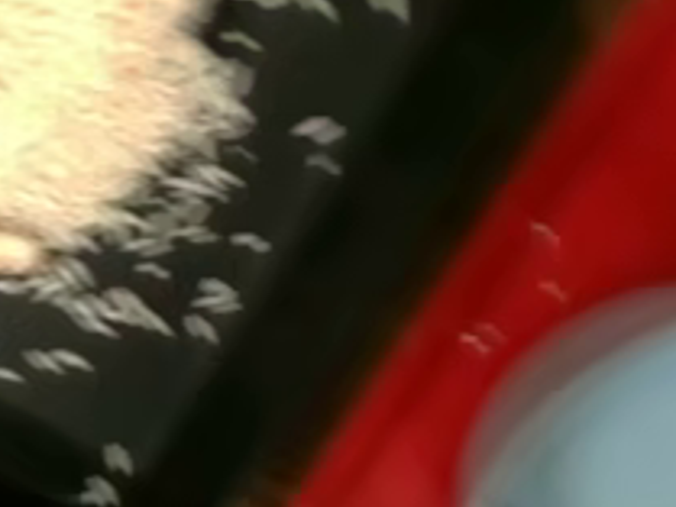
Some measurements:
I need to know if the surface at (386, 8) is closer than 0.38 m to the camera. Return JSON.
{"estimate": true}
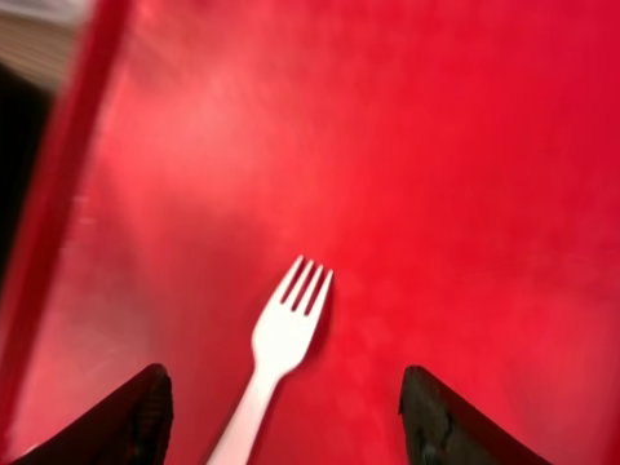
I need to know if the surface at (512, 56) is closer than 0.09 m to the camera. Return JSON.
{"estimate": false}
